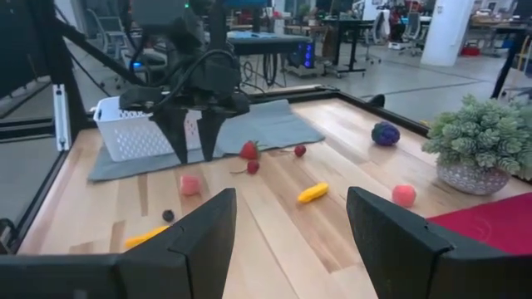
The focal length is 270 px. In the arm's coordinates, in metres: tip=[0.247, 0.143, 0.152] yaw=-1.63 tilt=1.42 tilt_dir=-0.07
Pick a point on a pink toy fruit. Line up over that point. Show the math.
Pink toy fruit: pixel (403, 193)
Where the gripper would land: below the picture
Error right in the picture ≈ 0.190 m
Error up in the picture ≈ 0.217 m
Picture right, in the arm's axes = (cos(yaw), sin(yaw)) = (cos(-1.63), sin(-1.63)) = (-0.059, -0.998)
Picture up, in the arm's axes = (-sin(yaw), cos(yaw)) = (0.998, -0.059)
Move = error right · picture right + error up · picture up = 0.190 · (-0.059, -0.998) + 0.217 · (0.998, -0.059) = (0.205, -0.202) m
New position = tip + move = (0.247, 0.143) + (0.205, -0.202) = (0.452, -0.059) m
Length of the move = √(0.205² + (-0.202)²) = 0.288 m
Already lined up (within 0.02 m)? 0.288 ≥ 0.02, so no
